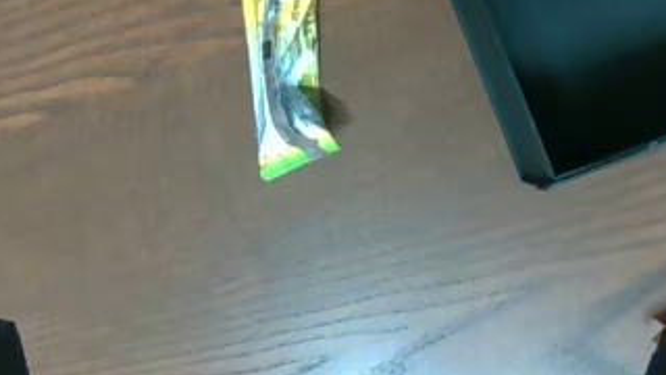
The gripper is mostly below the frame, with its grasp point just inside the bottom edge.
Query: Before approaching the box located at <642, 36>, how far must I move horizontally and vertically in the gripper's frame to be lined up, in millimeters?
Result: 163 mm to the right, 43 mm down
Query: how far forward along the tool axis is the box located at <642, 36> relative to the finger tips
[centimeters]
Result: about 26.3 cm
